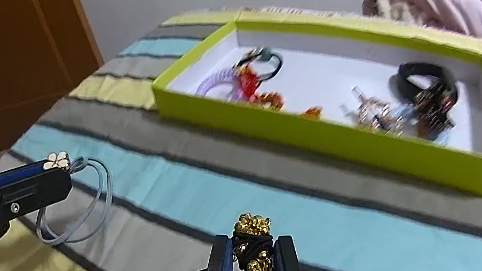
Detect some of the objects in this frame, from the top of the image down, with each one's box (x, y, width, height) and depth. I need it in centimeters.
black hair tie: [235, 47, 48, 35], 33.1 cm
black hair tie: [394, 62, 65, 76], 21.0 cm
purple coiled hair tie: [195, 68, 47, 32], 31.2 cm

